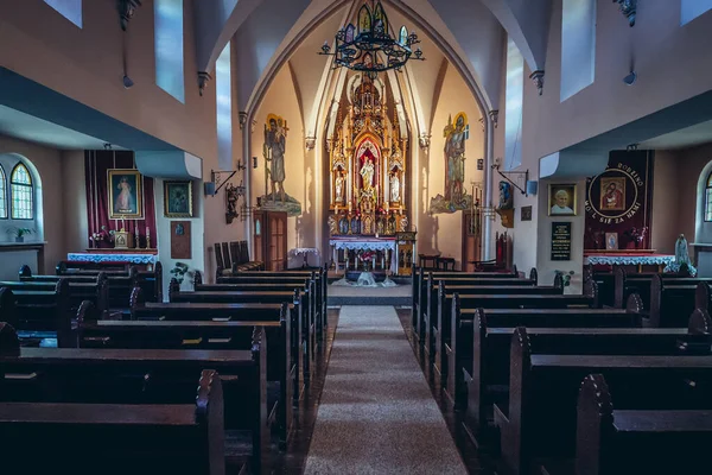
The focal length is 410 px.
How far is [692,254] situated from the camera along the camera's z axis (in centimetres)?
1066

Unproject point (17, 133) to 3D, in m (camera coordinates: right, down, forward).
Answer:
(-7.69, -2.36, 9.37)

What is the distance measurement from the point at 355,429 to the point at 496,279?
3.42 meters

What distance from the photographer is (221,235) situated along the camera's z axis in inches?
372

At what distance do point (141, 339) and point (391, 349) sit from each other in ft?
11.7

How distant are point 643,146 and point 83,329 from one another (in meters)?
12.6

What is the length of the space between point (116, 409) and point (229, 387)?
95 cm

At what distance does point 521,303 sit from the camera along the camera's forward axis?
4461 millimetres

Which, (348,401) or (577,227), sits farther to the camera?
(577,227)

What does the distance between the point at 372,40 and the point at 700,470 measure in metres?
7.52

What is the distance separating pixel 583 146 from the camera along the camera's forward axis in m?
6.68

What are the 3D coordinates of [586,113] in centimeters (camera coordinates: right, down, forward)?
(342, -184, 611)

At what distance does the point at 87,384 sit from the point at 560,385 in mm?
2710

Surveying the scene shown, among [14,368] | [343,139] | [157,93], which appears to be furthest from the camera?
[343,139]

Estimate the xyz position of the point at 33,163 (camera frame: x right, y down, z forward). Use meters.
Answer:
(-8.26, -1.90, 10.58)

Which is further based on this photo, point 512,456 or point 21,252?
point 21,252

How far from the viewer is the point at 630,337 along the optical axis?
2.83 m

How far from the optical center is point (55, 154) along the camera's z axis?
37.1 feet

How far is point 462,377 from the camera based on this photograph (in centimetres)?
385

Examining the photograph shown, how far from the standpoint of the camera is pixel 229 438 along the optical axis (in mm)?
2592

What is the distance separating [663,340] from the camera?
2.76 m

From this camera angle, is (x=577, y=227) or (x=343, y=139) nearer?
(x=577, y=227)

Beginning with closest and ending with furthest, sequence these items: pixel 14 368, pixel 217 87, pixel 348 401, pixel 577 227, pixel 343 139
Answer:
pixel 14 368, pixel 348 401, pixel 577 227, pixel 217 87, pixel 343 139
